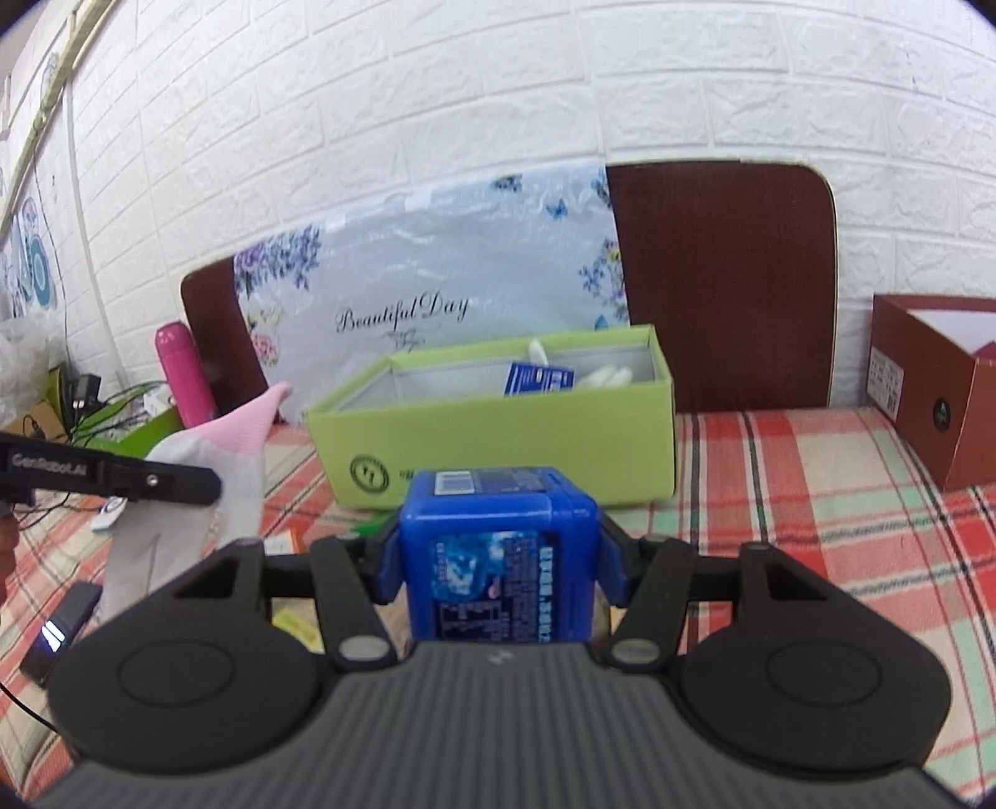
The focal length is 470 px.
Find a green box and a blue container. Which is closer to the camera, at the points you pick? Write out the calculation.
Green box: pixel (434, 408), depth ~ 31.6 cm
Blue container: pixel (499, 549), depth ~ 10.5 cm
Compare the depths: 10.5 < 31.6
Answer: blue container
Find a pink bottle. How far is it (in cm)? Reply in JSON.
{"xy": [174, 341], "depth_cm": 55.9}
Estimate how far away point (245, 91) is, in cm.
43.5
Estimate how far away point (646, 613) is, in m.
0.066
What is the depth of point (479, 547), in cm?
10.5
